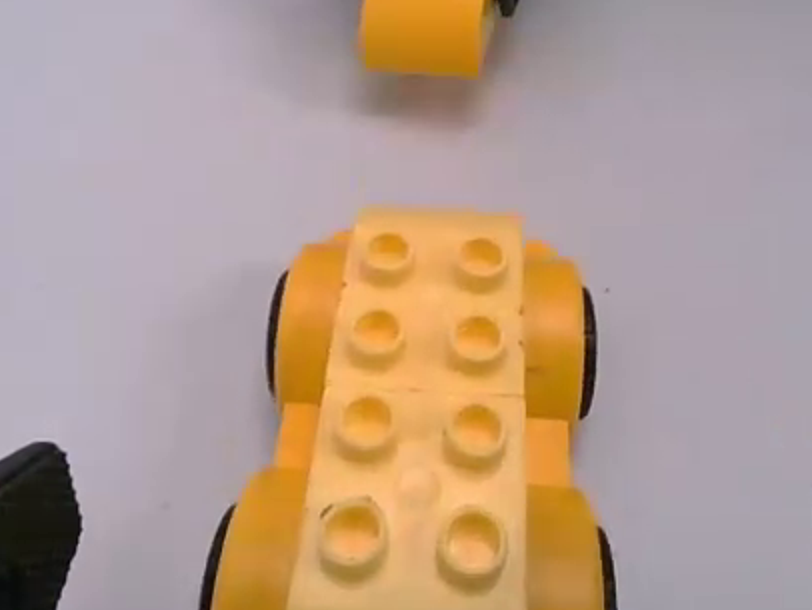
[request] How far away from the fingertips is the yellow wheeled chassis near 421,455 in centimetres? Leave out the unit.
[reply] 2.0
